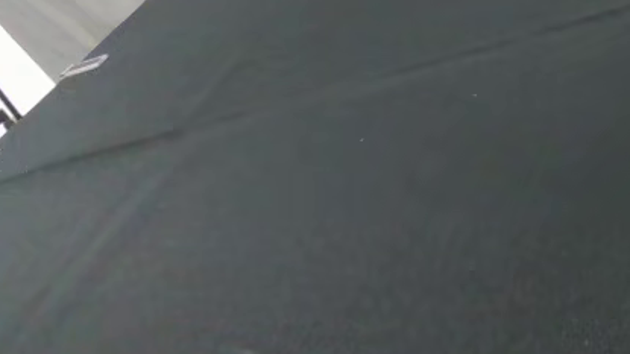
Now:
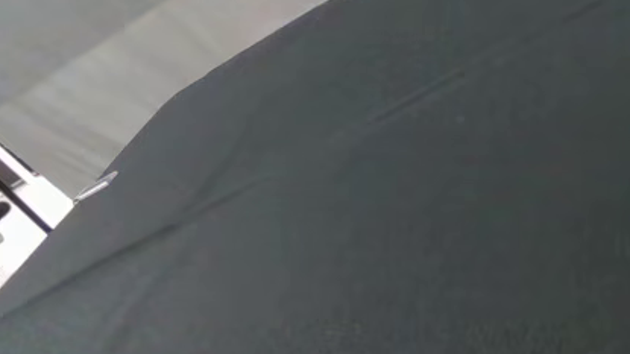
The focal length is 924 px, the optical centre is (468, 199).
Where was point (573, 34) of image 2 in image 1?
[586, 36]
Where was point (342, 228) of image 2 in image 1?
[357, 175]
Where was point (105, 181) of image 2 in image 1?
[95, 63]
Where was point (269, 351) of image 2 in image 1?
[289, 278]
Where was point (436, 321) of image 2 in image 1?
[450, 283]
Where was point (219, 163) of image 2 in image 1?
[222, 75]
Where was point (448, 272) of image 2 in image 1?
[462, 241]
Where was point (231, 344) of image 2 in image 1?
[249, 263]
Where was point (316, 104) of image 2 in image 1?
[325, 38]
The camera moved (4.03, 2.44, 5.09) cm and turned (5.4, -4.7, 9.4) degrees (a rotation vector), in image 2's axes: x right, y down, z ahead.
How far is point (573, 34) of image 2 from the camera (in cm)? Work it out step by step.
In image 1: (586, 36)
Lens distortion: small
Without the rotation = (586, 36) rotated by (-5.4, 4.7, -9.4) degrees = (640, 100)
Disparity in x = 640 − 573 = 67 px
Pixels from centre = 640 − 468 = 172 px
Depth = (focal length × move right − pixels from centre × move ahead) ÷ disparity = (924 × 4.03 − 172 × 5.09) ÷ 67 = (3723.72 − 875.48) ÷ 67 = 2848.24 ÷ 67 = 42.5 cm
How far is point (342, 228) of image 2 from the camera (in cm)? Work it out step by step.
In image 1: (357, 175)
Lens distortion: small
Without the rotation = (357, 175) rotated by (-5.4, 4.7, -9.4) degrees = (438, 274)
Disparity in x = 438 − 342 = 96 px
Pixels from centre = 438 − 468 = -30 px
Depth = (focal length × move right − pixels from centre × move ahead) ÷ disparity = (924 × 4.03 − (-30) × 5.09) ÷ 96 = (3723.72 − (-152.7)) ÷ 96 = 3876.42 ÷ 96 = 40.4 cm
